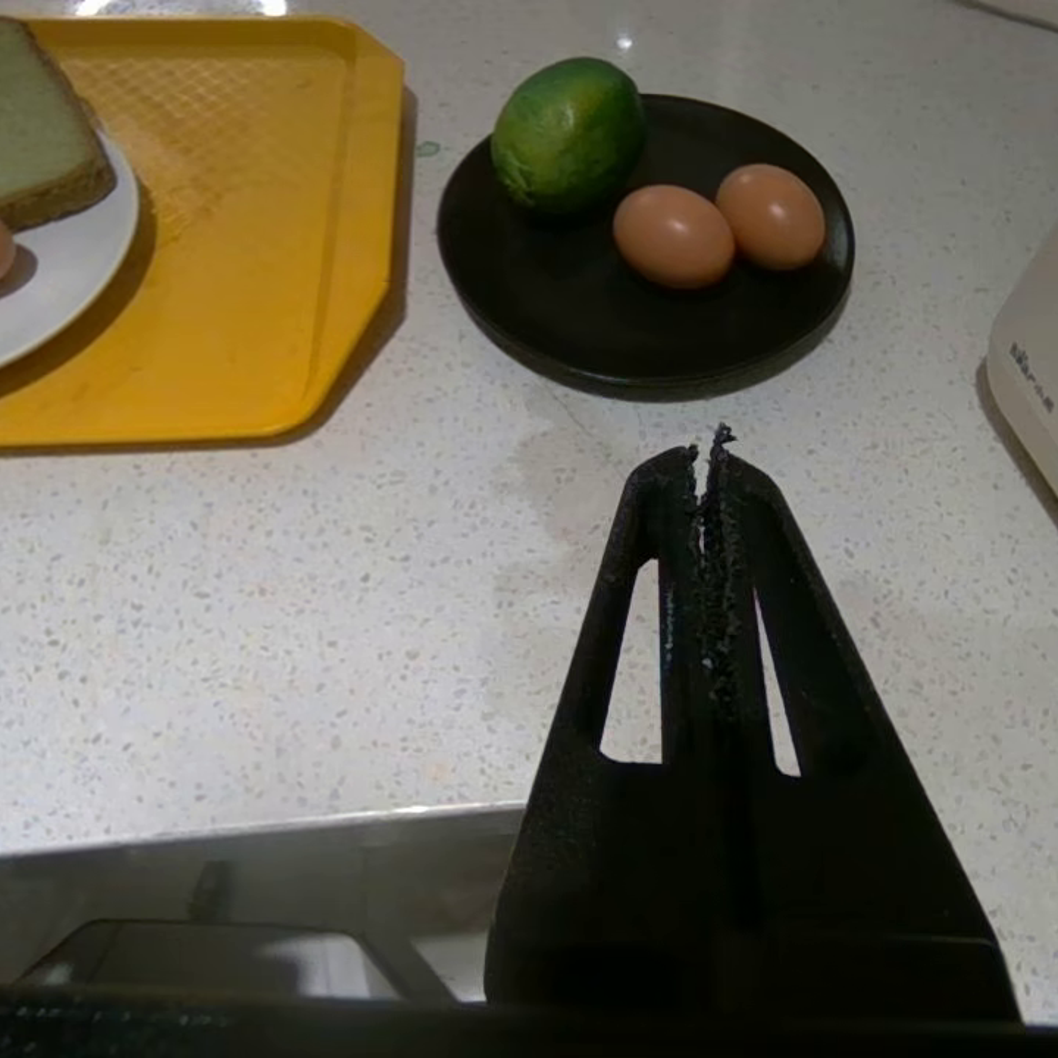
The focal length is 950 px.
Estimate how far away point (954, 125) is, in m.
0.540
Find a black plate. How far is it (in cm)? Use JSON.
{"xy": [632, 340], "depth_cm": 43.8}
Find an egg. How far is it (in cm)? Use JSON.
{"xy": [670, 225], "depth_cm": 42.8}
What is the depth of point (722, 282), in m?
0.457
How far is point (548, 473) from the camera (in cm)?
40.8
